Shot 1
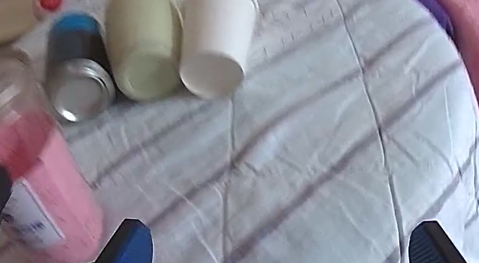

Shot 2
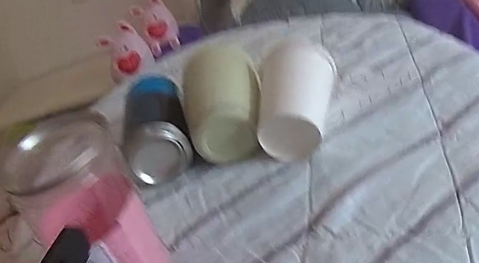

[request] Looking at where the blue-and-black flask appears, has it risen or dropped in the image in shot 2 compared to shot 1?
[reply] dropped
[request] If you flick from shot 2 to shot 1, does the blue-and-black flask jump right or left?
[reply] left
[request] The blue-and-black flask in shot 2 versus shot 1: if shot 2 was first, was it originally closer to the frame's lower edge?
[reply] yes
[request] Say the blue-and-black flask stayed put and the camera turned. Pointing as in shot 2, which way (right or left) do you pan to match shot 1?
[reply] right
